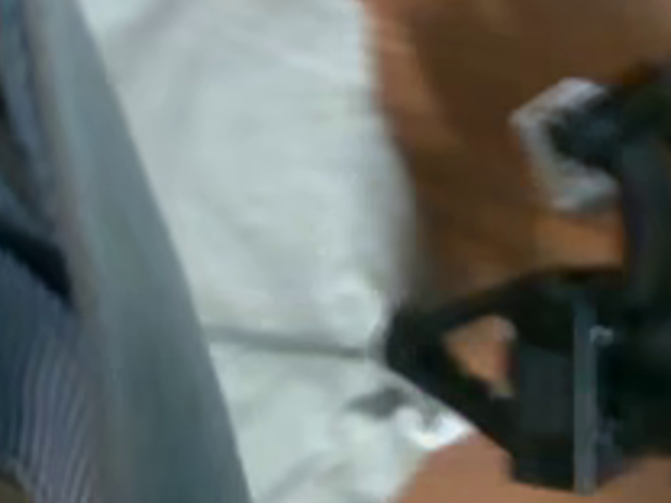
Q: depth of the surface at <198, 249>
Report lengths in cm. Digits only.
A: 36.8
Q: depth from camera for the surface at <540, 233>
Report lengths in cm. Digits only.
A: 48.5
Q: Is the surface at <627, 311> more distant from the camera than 60 centimetres?
A: no
Q: What's the distance from my viewpoint to the surface at <475, 324> in cm? Digits only.
A: 38.4
Q: Which one is deeper in the image, the surface at <475, 236> or the surface at <11, 272>?
A: surface at <475, 236>
Q: Estimate how far from the lens the surface at <533, 494> is. Report lengths in cm. Digits only.
A: 47.8
